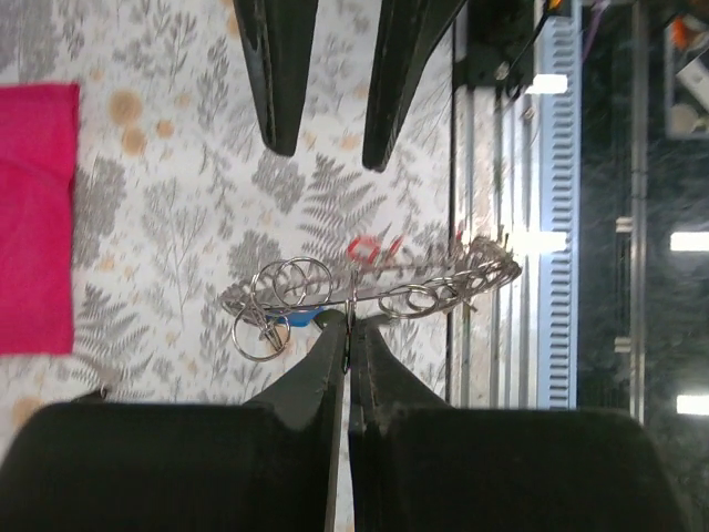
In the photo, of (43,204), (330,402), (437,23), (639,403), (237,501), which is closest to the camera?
(237,501)

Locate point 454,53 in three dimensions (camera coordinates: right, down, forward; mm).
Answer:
(106, -236, 464)

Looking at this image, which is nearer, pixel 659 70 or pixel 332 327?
pixel 332 327

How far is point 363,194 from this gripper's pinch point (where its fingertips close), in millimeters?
333

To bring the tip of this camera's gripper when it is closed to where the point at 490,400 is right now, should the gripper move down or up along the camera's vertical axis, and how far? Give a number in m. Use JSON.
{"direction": "down", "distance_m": 0.117}

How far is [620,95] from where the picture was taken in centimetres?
44.9

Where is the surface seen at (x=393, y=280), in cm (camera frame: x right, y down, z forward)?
(3.9, 1.0, 46.3)

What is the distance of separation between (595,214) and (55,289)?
0.590 metres

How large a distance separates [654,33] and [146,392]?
67.0 cm

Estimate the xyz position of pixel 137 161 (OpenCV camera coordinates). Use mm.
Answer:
(-248, -125, 483)

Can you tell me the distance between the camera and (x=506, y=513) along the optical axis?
0.029 metres

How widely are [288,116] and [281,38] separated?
19 millimetres

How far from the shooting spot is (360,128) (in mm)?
467

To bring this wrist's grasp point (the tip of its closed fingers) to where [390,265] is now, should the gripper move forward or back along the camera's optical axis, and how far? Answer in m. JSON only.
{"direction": "forward", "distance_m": 0.313}

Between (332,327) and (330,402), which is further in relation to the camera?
(332,327)

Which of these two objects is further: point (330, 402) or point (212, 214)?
point (212, 214)

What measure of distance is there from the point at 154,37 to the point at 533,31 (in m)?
0.419

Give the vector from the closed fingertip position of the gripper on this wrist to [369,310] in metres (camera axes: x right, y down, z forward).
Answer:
(0.017, 0.023, 0.315)

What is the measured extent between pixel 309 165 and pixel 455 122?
0.164m

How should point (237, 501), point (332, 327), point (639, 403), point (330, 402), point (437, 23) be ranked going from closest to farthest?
point (237, 501) < point (330, 402) < point (437, 23) < point (332, 327) < point (639, 403)

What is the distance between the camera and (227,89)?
0.478 m

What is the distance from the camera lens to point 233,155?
0.476 m

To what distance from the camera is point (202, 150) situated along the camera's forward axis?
47.8 centimetres

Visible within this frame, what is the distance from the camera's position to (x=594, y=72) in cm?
45.2

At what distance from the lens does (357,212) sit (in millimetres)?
466

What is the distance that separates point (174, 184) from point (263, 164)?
10.3 centimetres

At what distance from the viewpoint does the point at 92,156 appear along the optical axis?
0.486 meters
